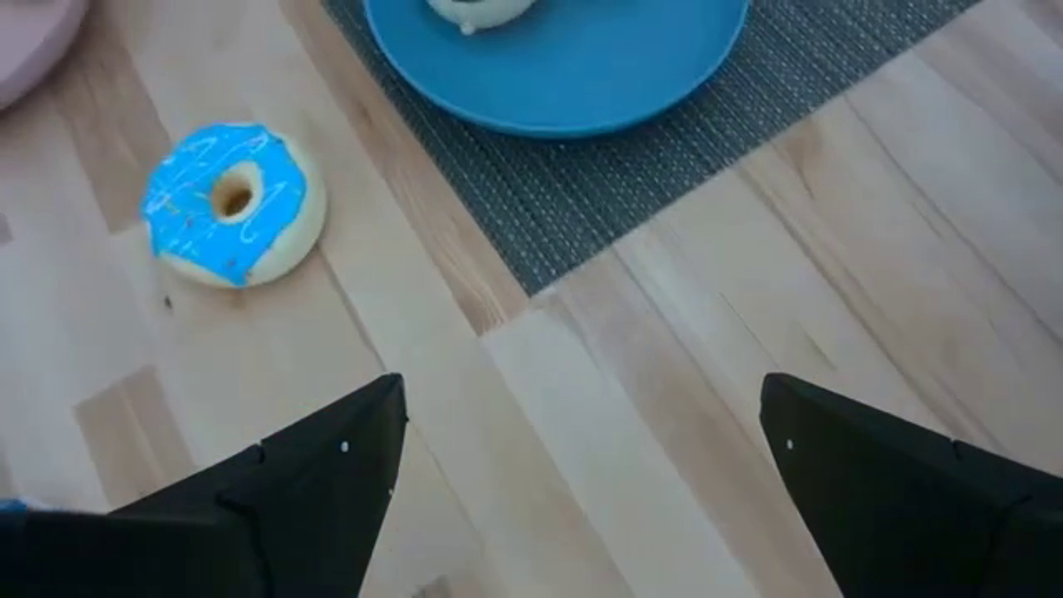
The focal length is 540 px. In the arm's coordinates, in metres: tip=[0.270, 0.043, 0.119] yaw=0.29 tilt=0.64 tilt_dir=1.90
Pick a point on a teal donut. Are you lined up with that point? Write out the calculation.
Teal donut: pixel (233, 203)
Spot straight below the gripper: (565, 428)
Offset right in the picture ≈ -0.159 m
Offset up in the picture ≈ 0.104 m
Picture right, in the arm's axes = (cos(yaw), sin(yaw)) = (cos(0.29), sin(0.29)) = (0.958, 0.286)
Picture up, in the arm's axes = (-sin(yaw), cos(yaw)) = (-0.286, 0.958)
Move = offset right × picture right + offset up × picture up = -0.159 × (0.958, 0.286) + 0.104 × (-0.286, 0.958) = (-0.182, 0.054) m
Target = tip + move = (0.270, 0.043) + (-0.182, 0.054) = (0.088, 0.097) m
Distance to move = √((-0.182)² + 0.054²) = 0.190 m
Lined up (within 0.02 m)? 0.190 ≥ 0.02, so no
